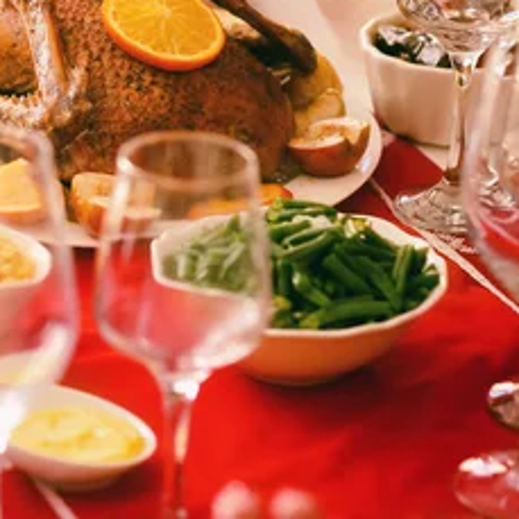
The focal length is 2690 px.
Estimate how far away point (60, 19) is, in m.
1.659
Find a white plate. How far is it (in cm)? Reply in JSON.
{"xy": [80, 236], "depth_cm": 154.9}
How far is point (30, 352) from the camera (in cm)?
123.1
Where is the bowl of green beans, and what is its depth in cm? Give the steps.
Pixel: (332, 291)
Edge pixels: (177, 277), (447, 273)
Size in pixels = √((447 - 177)² + (277 - 273)²) = 270 px
Physical size ≈ 14.2 cm
Distance from the camera = focal length · physical size / size in pixels = 2690 · 14.2 / 270 = 141.5 cm
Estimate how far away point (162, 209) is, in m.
1.222
